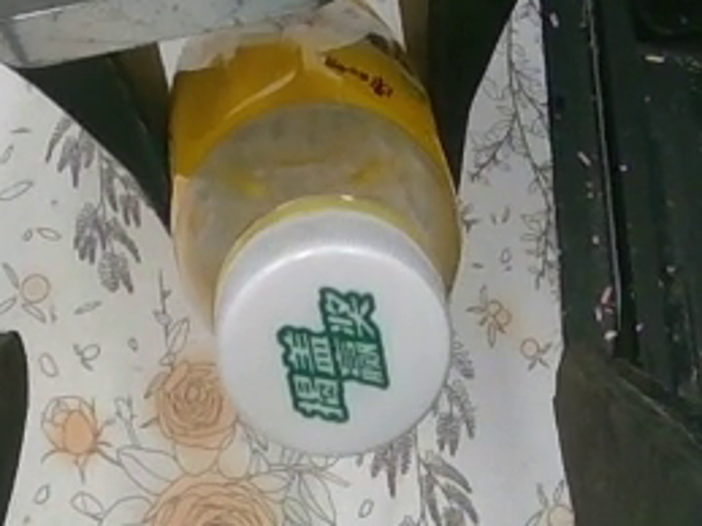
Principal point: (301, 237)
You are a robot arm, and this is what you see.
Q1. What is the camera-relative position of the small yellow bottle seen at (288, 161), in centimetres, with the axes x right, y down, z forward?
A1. [-0.2, -1.1, 15.7]

